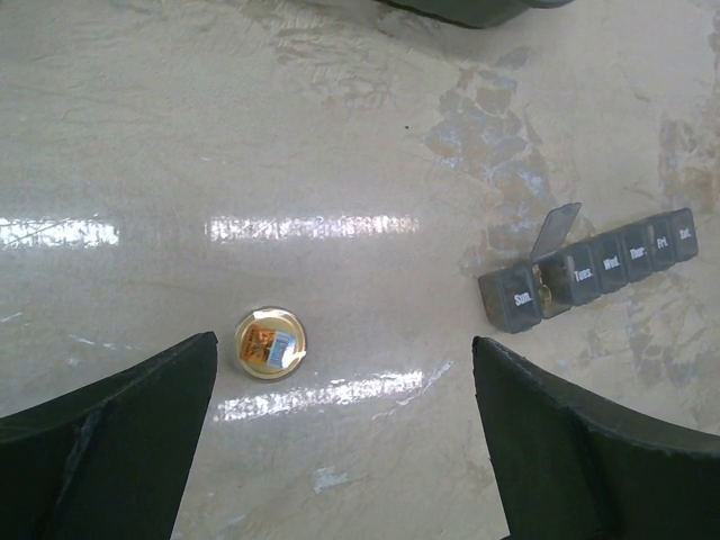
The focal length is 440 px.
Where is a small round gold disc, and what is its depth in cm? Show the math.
Location: (271, 342)
Endpoints: (271, 307), (271, 379)
Apparent span = 379 - 307 = 72 px
Physical span ≈ 3.7 cm
Depth = focal length · physical span / apparent span = 440 · 3.7 / 72 = 22.6 cm
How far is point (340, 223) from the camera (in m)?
0.25
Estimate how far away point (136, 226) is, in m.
0.21
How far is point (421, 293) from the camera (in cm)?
27.3
